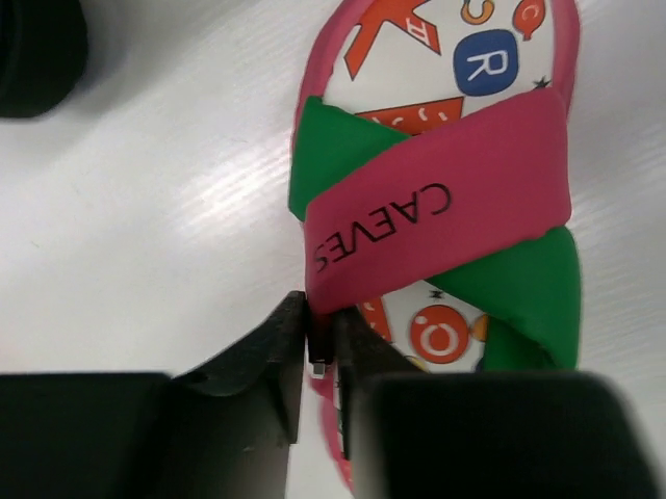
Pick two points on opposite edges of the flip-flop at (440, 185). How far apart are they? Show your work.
True size ≈ 9.3 cm
Edges: (290, 186), (567, 185)
Size in the image = sqrt((567 - 290)^2 + (186 - 185)^2) = 277 px
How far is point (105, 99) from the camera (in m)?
0.20
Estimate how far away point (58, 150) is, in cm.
21.4
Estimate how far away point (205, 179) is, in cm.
20.6
